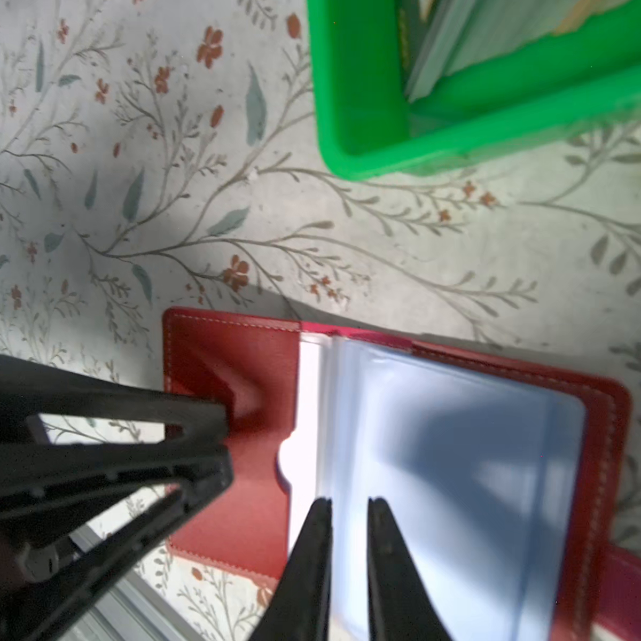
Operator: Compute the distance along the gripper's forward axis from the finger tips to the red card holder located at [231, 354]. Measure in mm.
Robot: 68 mm
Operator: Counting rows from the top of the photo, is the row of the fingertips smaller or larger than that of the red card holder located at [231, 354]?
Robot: larger
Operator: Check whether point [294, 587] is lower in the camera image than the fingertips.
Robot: yes
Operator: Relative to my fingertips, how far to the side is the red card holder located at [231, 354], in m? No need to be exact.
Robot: left: 0.05 m
